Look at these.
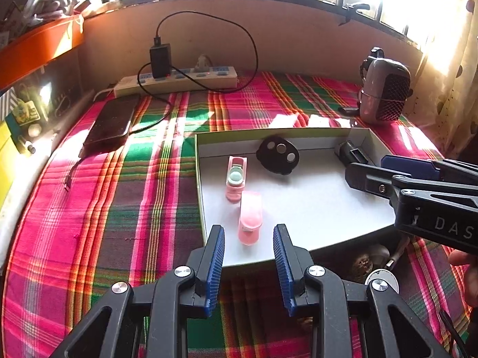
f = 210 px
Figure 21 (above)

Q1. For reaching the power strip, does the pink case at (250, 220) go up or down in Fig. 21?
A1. up

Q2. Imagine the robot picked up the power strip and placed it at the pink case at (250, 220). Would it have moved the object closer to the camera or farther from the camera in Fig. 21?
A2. closer

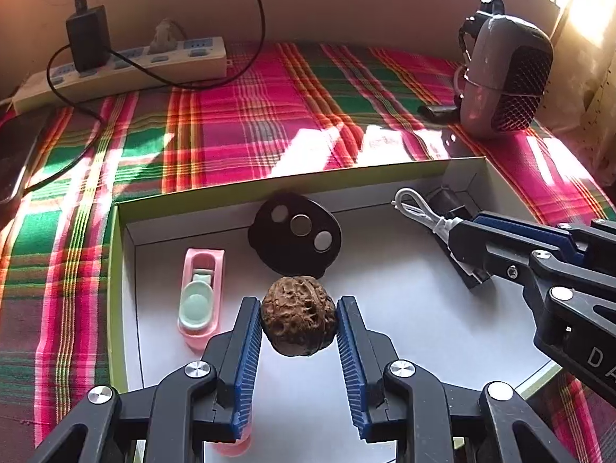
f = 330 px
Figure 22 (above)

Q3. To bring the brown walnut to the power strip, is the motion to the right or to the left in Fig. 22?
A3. left

